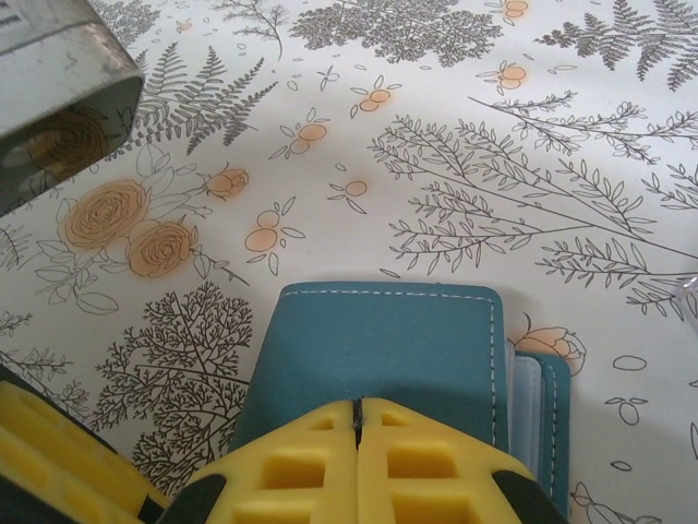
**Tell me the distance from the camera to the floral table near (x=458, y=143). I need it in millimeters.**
158 millimeters.

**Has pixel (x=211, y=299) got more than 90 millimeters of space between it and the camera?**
Yep.

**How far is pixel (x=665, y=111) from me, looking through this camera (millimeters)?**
149 millimeters.

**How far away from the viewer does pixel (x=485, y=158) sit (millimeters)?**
152 millimeters.

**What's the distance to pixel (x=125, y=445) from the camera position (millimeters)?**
118 millimeters.

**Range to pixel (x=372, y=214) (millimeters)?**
147 millimeters.

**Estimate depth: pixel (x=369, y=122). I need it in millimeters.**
172 millimeters.

